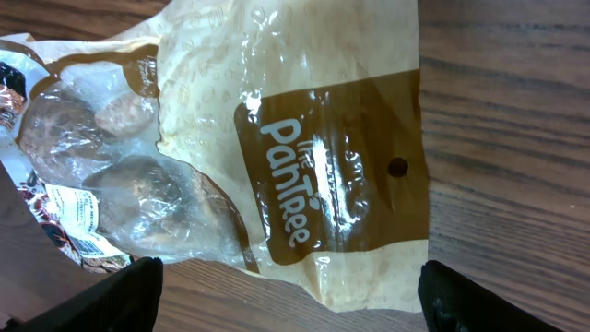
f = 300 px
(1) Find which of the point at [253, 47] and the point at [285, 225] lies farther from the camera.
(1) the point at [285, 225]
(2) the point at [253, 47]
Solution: (1)
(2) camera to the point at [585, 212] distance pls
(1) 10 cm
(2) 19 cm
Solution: (1)
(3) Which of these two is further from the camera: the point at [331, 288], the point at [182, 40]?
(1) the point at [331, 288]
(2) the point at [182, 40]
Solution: (1)
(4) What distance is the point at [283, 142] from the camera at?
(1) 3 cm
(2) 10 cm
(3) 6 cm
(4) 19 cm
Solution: (2)
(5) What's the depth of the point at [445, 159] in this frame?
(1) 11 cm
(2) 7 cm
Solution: (1)
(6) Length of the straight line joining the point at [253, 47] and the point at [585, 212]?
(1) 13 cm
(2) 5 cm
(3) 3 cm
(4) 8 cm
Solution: (1)
